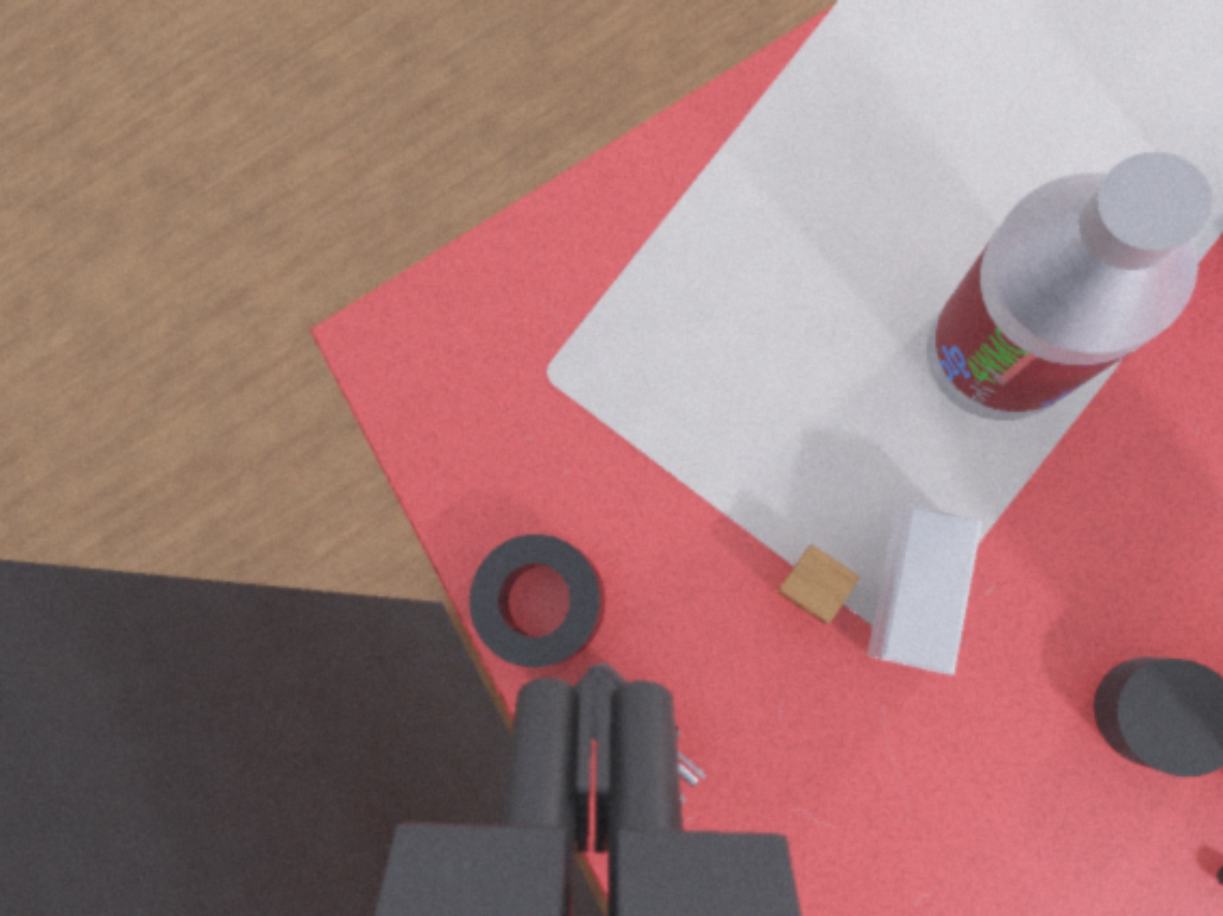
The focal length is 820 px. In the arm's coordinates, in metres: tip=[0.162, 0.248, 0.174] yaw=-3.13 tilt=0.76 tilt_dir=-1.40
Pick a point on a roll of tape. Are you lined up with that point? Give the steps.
Roll of tape: pixel (498, 593)
Where the gripper would land, going straight down: (675, 656)
Error right in the image ≈ -0.077 m
Error up in the image ≈ 0.026 m
Image right, in the arm's axes = (cos(yaw), sin(yaw)) = (cos(-3.13), sin(-3.13)) = (-1.000, -0.012)
Image up, in the arm's axes = (-sin(yaw), cos(yaw)) = (0.012, -1.000)
Move = error right × image right + error up × image up = -0.077 × (-1.000, -0.012) + 0.026 × (0.012, -1.000) = (0.077, -0.025) m
Goal = tip + move = (0.162, 0.248) + (0.077, -0.025) = (0.239, 0.223) m
Length of the move = √(0.077² + (-0.025)²) = 0.081 m
Lined up (within 0.02 m)? 0.081 ≥ 0.02, so no
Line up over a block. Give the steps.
Block: pixel (818, 584)
Where the gripper would land, going straight down: (675, 656)
Error right in the image ≈ 0.059 m
Error up in the image ≈ 0.032 m
Image right, in the arm's axes = (cos(yaw), sin(yaw)) = (cos(-3.13), sin(-3.13)) = (-1.000, -0.012)
Image up, in the arm's axes = (-sin(yaw), cos(yaw)) = (0.012, -1.000)
Move = error right × image right + error up × image up = 0.059 × (-1.000, -0.012) + 0.032 × (0.012, -1.000) = (-0.059, -0.033) m
Goal = tip + move = (0.162, 0.248) + (-0.059, -0.033) = (0.103, 0.215) m
Length of the move = √((-0.059)² + (-0.033)²) = 0.068 m
Lined up before the move (within 0.02 m)? 0.068 ≥ 0.02, so no
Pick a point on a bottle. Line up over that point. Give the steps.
Bottle: pixel (1071, 286)
Where the gripper would land, going straight down: (675, 656)
Error right in the image ≈ 0.127 m
Error up in the image ≈ 0.123 m
Image right, in the arm's axes = (cos(yaw), sin(yaw)) = (cos(-3.13), sin(-3.13)) = (-1.000, -0.012)
Image up, in the arm's axes = (-sin(yaw), cos(yaw)) = (0.012, -1.000)
Move = error right × image right + error up × image up = 0.127 × (-1.000, -0.012) + 0.123 × (0.012, -1.000) = (-0.126, -0.125) m
Goal = tip + move = (0.162, 0.248) + (-0.126, -0.125) = (0.036, 0.123) m
Length of the move = √((-0.126)² + (-0.125)²) = 0.177 m
Lined up before the move (within 0.02 m)? 0.177 ≥ 0.02, so no
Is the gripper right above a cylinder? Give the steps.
Cylinder: pixel (1170, 715)
Where the gripper would land, going straight down: (675, 656)
Error right in the image ≈ 0.190 m
Error up in the image ≈ -0.015 m
Image right, in the arm's axes = (cos(yaw), sin(yaw)) = (cos(-3.13), sin(-3.13)) = (-1.000, -0.012)
Image up, in the arm's axes = (-sin(yaw), cos(yaw)) = (0.012, -1.000)
Move = error right × image right + error up × image up = 0.190 × (-1.000, -0.012) + (-0.015) × (0.012, -1.000) = (-0.190, 0.013) m
Goal = tip + move = (0.162, 0.248) + (-0.190, 0.013) = (-0.028, 0.261) m
Length of the move = √((-0.190)² + 0.013²) = 0.190 m
Lined up (within 0.02 m)? 0.190 ≥ 0.02, so no
